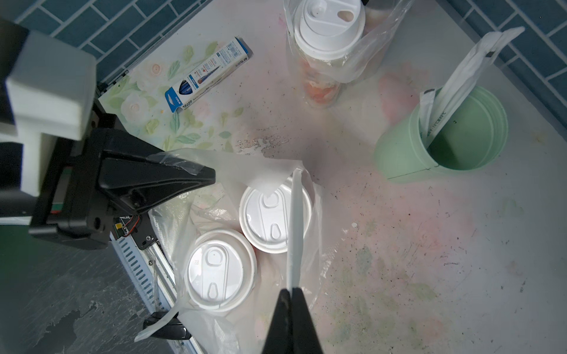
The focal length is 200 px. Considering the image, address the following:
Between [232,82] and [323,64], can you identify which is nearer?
[323,64]

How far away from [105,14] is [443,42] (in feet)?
2.298

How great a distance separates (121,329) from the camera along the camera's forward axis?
0.417 metres

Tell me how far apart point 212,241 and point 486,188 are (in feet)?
1.649

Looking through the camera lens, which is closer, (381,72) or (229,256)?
(229,256)

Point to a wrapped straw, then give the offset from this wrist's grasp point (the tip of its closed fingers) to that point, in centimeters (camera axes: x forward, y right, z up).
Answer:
[294,229], offset (0.9, 0.4, 2.8)

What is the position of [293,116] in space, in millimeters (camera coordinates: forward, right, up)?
(427, 16, 133)

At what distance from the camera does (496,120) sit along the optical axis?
0.838 feet

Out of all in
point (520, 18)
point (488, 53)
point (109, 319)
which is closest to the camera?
point (488, 53)

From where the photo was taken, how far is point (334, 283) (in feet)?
1.286

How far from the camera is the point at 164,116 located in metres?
0.452

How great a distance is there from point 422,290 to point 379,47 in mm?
398

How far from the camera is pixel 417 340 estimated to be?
0.372m

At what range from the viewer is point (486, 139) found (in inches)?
10.58

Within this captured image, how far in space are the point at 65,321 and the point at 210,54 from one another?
63.2 cm

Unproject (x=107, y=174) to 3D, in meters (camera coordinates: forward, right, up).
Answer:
(0.136, -0.122, 0.006)

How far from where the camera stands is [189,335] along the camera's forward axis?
37.0cm

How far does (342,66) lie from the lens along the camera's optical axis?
259mm
